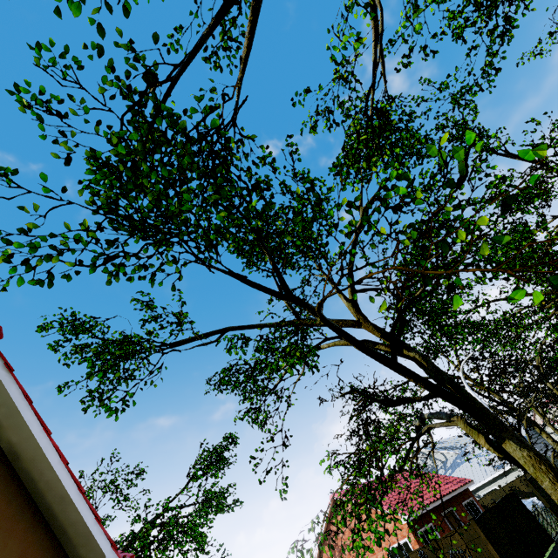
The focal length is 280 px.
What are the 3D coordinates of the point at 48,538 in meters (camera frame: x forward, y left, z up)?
(2.78, 2.30, -2.58)

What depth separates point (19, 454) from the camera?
2.75 meters

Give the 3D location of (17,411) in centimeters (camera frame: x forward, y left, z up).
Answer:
(271, 255, -128)

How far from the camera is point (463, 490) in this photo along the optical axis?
23.1 metres

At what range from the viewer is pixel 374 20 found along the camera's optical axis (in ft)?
25.3

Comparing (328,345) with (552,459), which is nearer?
(328,345)

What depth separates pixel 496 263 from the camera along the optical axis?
664 centimetres

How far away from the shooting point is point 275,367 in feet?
19.5

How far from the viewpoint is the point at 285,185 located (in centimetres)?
850

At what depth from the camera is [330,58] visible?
4656 millimetres

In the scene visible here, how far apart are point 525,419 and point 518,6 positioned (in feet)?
61.8

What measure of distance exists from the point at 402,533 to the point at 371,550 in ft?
57.3

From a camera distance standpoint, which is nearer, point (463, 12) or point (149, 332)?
point (149, 332)

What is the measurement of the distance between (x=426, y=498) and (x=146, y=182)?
26628mm

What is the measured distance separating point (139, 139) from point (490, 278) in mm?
7576

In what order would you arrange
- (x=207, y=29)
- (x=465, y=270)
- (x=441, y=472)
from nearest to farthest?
(x=465, y=270) → (x=207, y=29) → (x=441, y=472)

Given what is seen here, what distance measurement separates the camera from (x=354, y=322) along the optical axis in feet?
30.0

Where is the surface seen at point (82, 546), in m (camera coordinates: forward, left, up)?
(2.92, 2.05, -2.79)

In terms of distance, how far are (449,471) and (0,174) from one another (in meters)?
46.0

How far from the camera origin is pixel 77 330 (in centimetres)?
915

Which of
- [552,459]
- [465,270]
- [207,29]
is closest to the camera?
[465,270]

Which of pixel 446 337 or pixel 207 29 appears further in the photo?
pixel 446 337

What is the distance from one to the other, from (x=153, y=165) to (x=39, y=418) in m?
3.65
